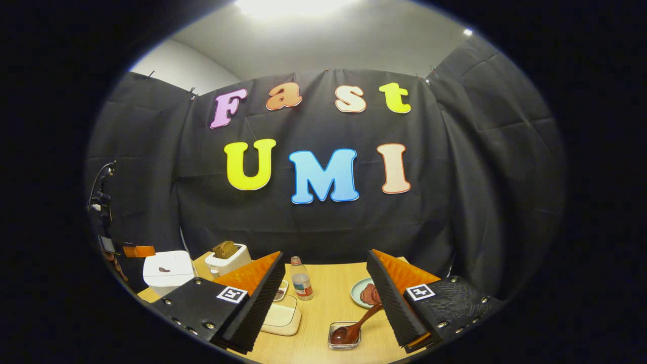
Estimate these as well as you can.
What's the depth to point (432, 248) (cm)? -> The depth is 71.9 cm.
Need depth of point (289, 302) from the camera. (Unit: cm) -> It's 41.8 cm away.
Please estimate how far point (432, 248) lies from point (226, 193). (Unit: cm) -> Somewhere around 123.6 cm.
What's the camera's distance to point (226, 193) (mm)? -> The depth is 792 mm.
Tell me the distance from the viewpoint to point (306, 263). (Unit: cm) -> The depth is 77.7 cm.
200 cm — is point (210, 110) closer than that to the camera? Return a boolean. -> True
